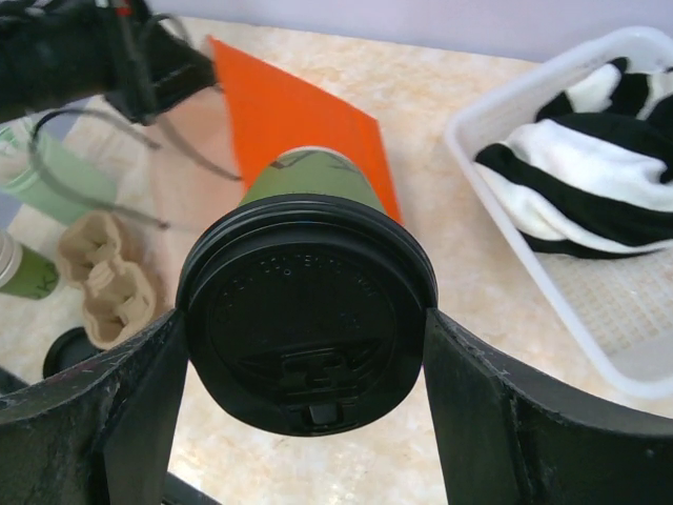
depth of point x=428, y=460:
50.1 cm.
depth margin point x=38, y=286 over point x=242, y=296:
52.6 cm.
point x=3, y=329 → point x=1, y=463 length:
81.8 cm.
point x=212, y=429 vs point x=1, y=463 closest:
Point x=1, y=463.
